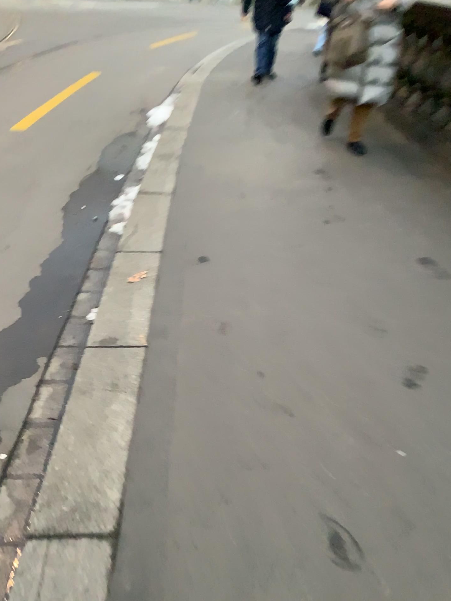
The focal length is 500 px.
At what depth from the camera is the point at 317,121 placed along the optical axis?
492 centimetres

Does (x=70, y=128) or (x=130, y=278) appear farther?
(x=70, y=128)

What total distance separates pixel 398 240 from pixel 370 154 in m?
1.52

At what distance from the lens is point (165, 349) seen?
201cm

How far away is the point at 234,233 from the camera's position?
2874 millimetres

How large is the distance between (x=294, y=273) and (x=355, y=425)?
1000 mm

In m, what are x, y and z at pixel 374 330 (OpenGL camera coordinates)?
(0.63, -0.13, -2.12)

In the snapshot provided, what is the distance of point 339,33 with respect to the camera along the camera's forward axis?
139 inches

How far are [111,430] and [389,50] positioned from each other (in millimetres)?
3326

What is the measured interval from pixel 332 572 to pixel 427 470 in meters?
0.46

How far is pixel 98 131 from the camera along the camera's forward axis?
490cm

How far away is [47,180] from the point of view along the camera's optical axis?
12.4 feet

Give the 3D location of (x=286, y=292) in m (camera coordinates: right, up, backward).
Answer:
(0.29, 0.04, -2.37)

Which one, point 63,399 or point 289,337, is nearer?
point 63,399

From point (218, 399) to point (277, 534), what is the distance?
0.53 metres

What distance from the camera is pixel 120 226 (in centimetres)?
311

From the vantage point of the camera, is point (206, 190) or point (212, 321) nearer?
point (212, 321)

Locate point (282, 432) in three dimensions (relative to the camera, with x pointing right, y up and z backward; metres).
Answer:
(0.19, -0.43, -1.66)

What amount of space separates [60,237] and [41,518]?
1.94 m

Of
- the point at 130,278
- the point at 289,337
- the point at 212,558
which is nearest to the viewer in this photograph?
the point at 212,558

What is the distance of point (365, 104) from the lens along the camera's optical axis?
3.91m

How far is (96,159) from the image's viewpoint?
4.23 m

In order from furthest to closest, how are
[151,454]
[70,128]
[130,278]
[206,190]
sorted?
[70,128] → [206,190] → [130,278] → [151,454]
